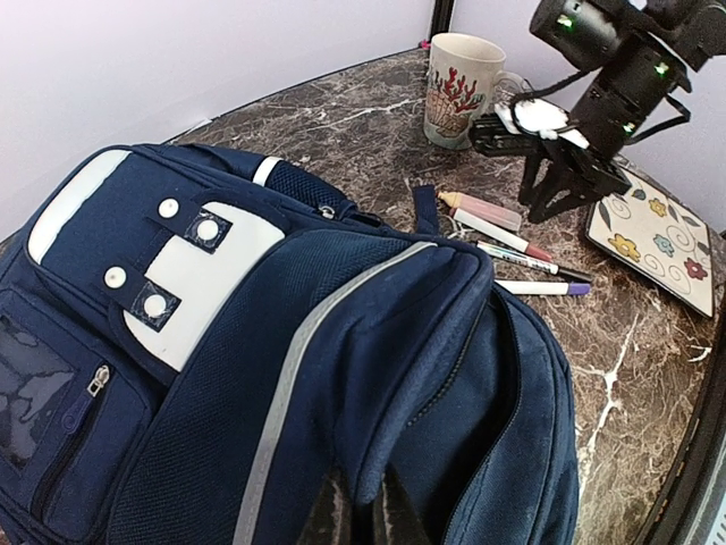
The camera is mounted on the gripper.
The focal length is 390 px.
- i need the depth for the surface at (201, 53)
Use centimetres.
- 46.6 cm.
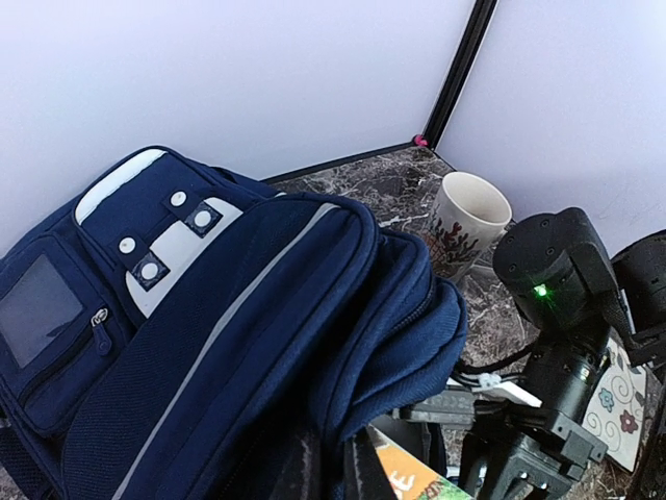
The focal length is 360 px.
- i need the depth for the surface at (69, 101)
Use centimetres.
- 28.4 cm.
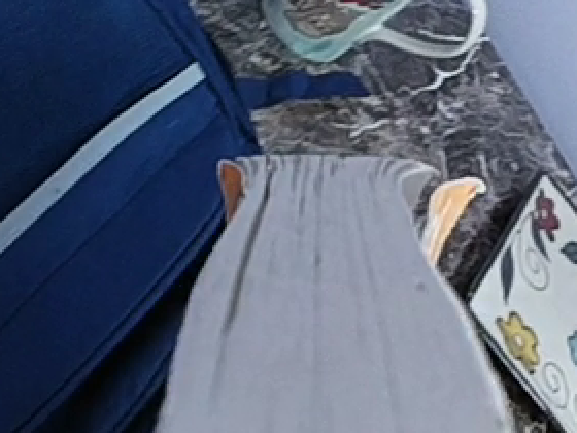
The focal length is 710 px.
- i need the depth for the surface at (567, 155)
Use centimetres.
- 74.4 cm.
